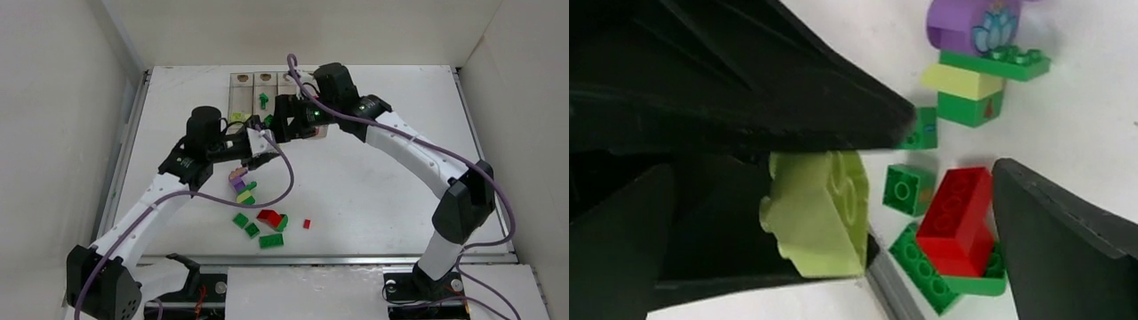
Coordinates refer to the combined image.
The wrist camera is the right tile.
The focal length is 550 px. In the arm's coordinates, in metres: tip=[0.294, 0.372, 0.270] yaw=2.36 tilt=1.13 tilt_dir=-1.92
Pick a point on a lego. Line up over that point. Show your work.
Lego: pixel (820, 203)
Going straight down, the gripper lands at: (831, 173)
Error right in the picture: about 0.004 m
Error up in the picture: about -0.007 m
Picture right, in the arm's axes = (cos(yaw), sin(yaw)) = (cos(2.36), sin(2.36)) = (-0.710, 0.704)
Picture up, in the arm's axes = (-sin(yaw), cos(yaw)) = (-0.704, -0.710)
Move = error right * picture right + error up * picture up = 0.004 * (-0.710, 0.704) + (-0.007) * (-0.704, -0.710) = (0.002, 0.008) m
New position = tip + move = (0.294, 0.372) + (0.002, 0.008) = (0.296, 0.380) m
Distance to move = sqrt(0.002^2 + 0.008^2) = 0.008 m
Lined up already (within 0.02 m)? 0.008 < 0.02, so yes
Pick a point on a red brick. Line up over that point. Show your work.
Red brick: pixel (957, 215)
Going straight down, the gripper lands at: (831, 173)
Error right in the picture: about -0.087 m (measured in the arm's xy plane; from this camera angle, the point appears right of the landing spot)
Error up in the picture: about -0.037 m
Picture right, in the arm's axes = (cos(yaw), sin(yaw)) = (cos(2.36), sin(2.36)) = (-0.710, 0.704)
Picture up, in the arm's axes = (-sin(yaw), cos(yaw)) = (-0.704, -0.710)
Move = error right * picture right + error up * picture up = -0.087 * (-0.710, 0.704) + (-0.037) * (-0.704, -0.710) = (0.088, -0.035) m
New position = tip + move = (0.294, 0.372) + (0.088, -0.035) = (0.382, 0.337) m
Distance to move = sqrt(0.088^2 + (-0.035)^2) = 0.095 m
Lined up already (within 0.02 m)? 0.095 >= 0.02, so no
